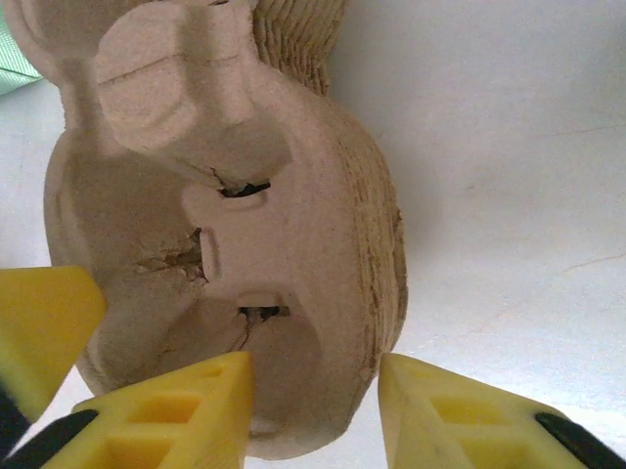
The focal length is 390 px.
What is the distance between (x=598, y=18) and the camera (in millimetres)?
127

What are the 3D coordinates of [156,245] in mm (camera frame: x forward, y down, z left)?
(139, 4, 56)

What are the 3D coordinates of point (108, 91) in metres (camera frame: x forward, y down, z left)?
(0.105, -0.039, 0.056)

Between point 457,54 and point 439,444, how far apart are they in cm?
14.0

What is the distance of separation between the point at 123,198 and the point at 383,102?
10.8cm

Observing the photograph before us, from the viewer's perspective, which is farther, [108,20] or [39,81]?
[39,81]

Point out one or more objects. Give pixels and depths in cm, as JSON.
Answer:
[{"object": "white table", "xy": [509, 195], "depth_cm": 14.4}]

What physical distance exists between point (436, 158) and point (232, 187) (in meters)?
0.08

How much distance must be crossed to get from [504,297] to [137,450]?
13.6 centimetres

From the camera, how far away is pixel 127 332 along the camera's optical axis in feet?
0.42

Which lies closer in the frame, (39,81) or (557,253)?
(557,253)

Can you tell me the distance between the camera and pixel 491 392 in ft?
0.23

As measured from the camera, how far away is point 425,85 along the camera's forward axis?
0.500 feet

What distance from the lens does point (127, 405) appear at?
0.07 metres

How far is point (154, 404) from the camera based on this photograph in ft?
0.23

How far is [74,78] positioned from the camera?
11.5cm

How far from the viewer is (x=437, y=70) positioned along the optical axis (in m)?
0.15

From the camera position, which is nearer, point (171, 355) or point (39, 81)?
point (171, 355)
